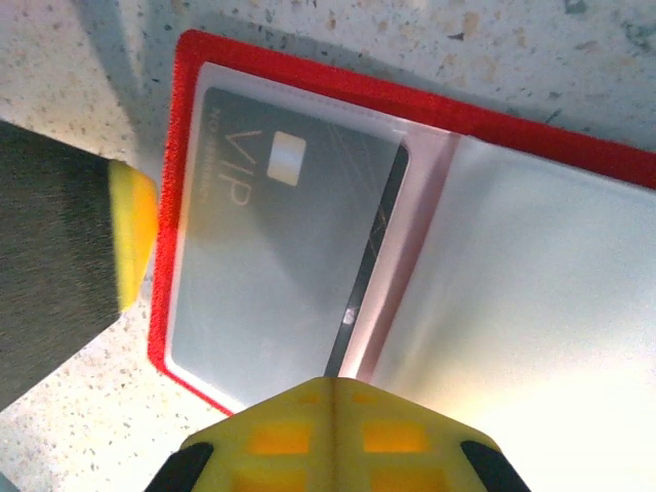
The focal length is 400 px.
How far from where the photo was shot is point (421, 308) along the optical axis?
88 millimetres

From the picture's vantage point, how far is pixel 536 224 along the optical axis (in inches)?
2.91

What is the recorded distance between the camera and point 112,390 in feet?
0.56

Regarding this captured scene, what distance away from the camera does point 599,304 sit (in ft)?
0.24

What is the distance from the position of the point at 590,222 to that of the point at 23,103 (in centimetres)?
18.9

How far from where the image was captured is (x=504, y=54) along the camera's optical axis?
0.08 meters

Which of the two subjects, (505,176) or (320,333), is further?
(320,333)

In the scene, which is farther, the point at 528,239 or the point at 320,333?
the point at 320,333

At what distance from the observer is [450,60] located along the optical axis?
0.08m

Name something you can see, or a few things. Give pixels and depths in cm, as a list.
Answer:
- card holder (533, 138): 7.5 cm
- grey VIP card (277, 267): 10.4 cm

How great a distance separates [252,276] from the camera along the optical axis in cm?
10.9

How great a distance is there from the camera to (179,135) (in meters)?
0.11

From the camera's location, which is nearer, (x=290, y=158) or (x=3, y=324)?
(x=3, y=324)

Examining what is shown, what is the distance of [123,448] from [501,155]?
0.19 metres

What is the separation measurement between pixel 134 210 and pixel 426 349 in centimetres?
7.2

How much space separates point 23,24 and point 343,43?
0.413ft

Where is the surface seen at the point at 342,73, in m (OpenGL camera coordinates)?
(0.003, 0.039, -0.089)

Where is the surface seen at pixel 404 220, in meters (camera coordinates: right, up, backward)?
(0.016, 0.006, -0.086)
